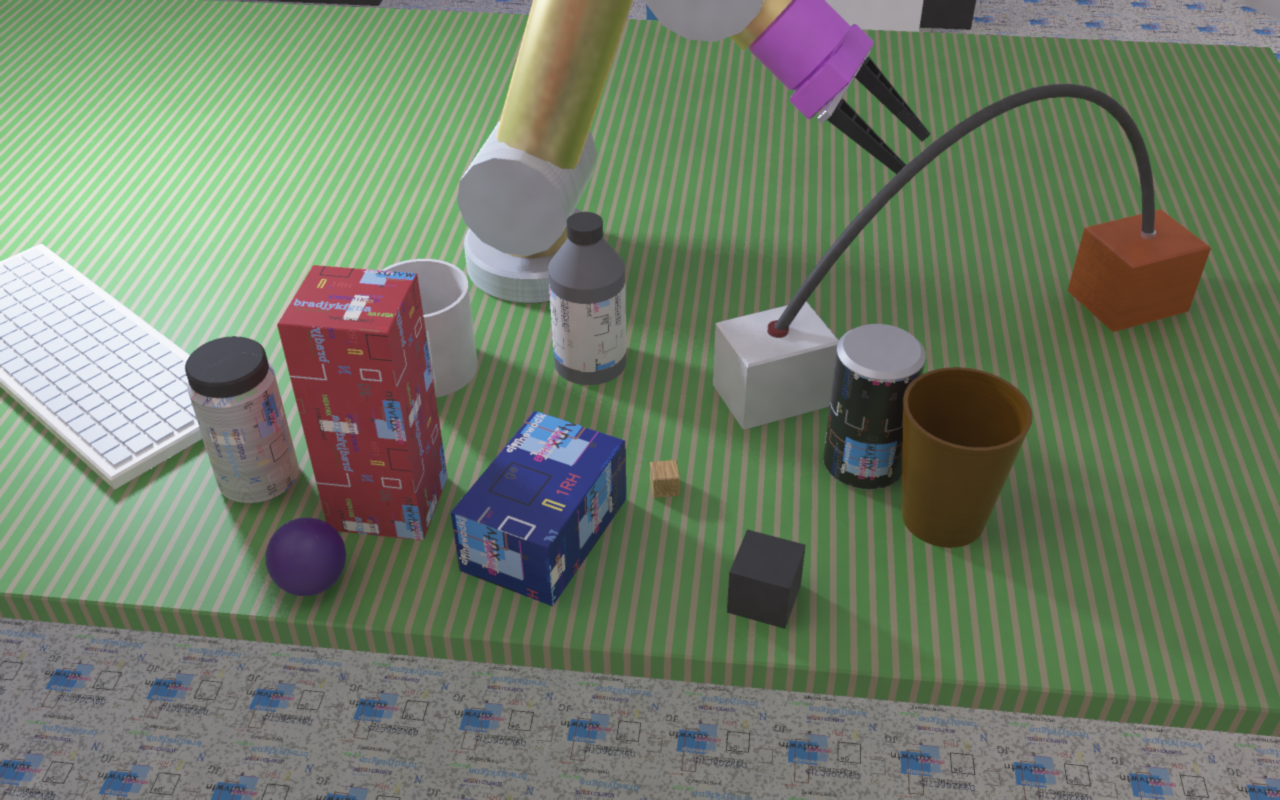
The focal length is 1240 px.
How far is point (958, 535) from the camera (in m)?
0.928
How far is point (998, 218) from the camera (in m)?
1.285
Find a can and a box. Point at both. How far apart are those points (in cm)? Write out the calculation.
Can: pixel (870, 405), depth ~ 92.4 cm
Box: pixel (366, 399), depth ~ 85.8 cm
Gap across the image ~ 36.2 cm
Depth gap = 92.4 - 85.8 = 6.6 cm
Straight-line distance = sqrt(gap across the image**2 + depth gap**2) = sqrt(36.2**2 + 6.6**2) = 36.8 cm
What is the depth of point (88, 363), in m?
1.086
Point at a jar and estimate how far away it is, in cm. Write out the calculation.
Pixel: (241, 419)
Edges: (217, 338), (268, 499)
Size in pixels = sqrt((268 - 217)**2 + (499 - 338)**2) = 169 px
Real size ~ 13.3 cm
Depth = focal length * real size / size in pixels = 1240 * 13.3 / 169 = 97.6 cm
